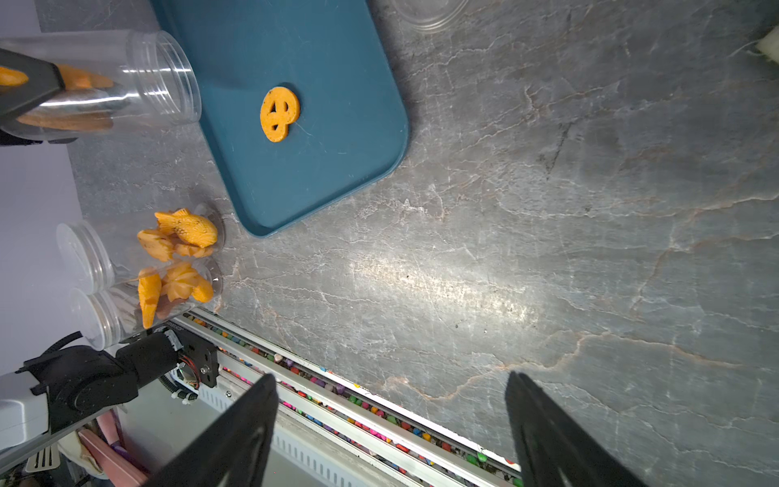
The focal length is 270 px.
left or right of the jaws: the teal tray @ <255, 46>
Confirmed: left.
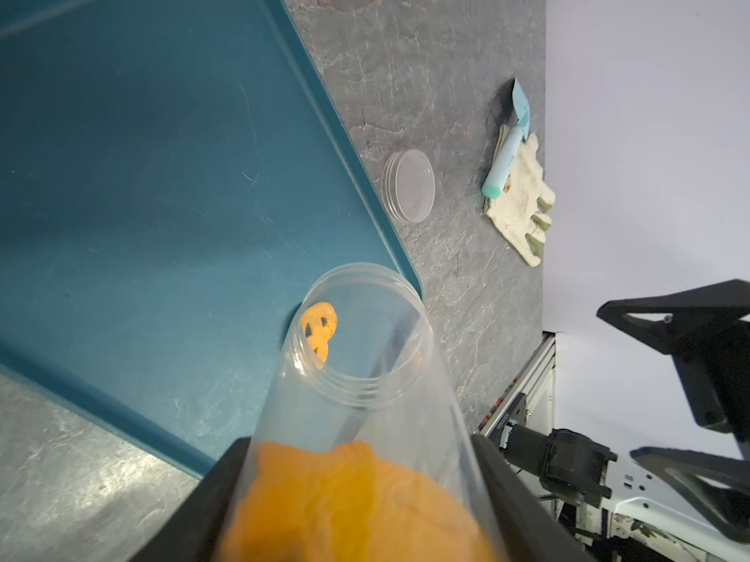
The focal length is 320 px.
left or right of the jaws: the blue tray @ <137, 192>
Confirmed: left.
